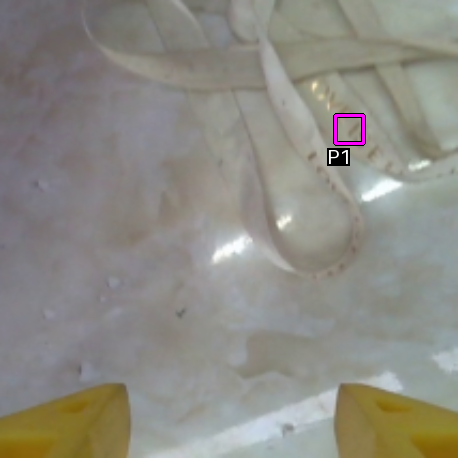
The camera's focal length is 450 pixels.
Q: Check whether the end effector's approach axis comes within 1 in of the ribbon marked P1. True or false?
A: False.
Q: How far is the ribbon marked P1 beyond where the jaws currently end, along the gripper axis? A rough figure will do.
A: 6 in.
